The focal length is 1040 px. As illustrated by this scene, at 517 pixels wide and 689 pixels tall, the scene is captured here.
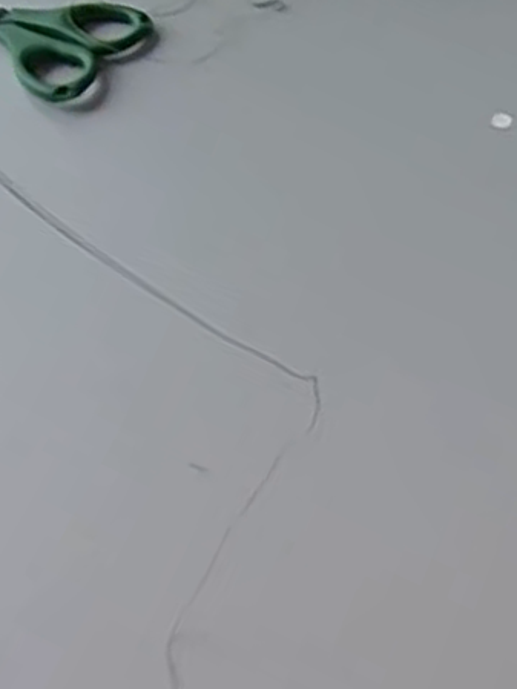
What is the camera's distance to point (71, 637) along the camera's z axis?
1.204 ft

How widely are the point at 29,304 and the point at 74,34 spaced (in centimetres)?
12.5

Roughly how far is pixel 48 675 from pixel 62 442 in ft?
0.247

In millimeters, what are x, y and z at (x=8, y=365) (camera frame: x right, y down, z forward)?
(-86, 7, 371)

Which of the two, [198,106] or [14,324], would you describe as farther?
[198,106]

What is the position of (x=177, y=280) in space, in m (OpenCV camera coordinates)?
(-0.031, -0.025, 0.402)

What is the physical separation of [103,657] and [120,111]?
0.200 metres

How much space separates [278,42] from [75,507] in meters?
0.201

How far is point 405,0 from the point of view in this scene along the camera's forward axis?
43.4 centimetres

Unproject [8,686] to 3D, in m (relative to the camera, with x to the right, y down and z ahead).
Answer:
(-0.079, 0.107, 0.353)

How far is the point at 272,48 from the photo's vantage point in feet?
1.382

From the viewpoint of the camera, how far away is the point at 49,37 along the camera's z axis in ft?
1.394

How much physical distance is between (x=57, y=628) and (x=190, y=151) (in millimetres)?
177

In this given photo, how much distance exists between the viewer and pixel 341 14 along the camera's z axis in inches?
16.95

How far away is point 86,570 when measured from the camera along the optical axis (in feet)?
1.229

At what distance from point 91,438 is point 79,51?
0.515 feet

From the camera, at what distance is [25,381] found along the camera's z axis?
0.374 m

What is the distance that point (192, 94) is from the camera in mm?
411

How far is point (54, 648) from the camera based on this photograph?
36.4 cm
